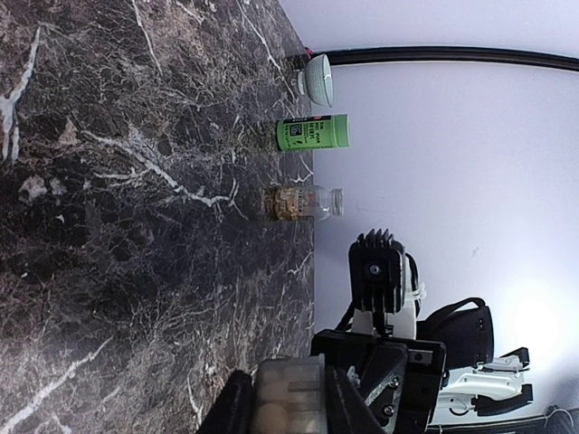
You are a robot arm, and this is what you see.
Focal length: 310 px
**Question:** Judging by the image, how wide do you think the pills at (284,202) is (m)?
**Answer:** Roughly 0.047 m

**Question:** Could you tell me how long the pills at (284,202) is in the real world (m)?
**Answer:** Roughly 0.098 m

